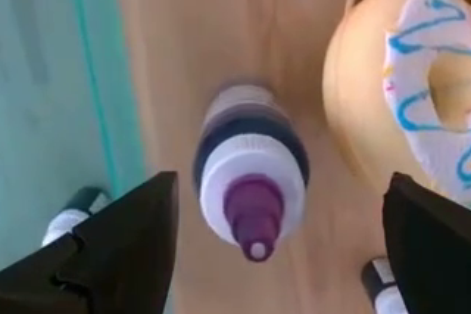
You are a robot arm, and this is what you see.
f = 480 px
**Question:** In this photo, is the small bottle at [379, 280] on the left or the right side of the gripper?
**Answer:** right

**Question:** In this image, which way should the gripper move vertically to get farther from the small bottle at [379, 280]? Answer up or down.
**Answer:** up

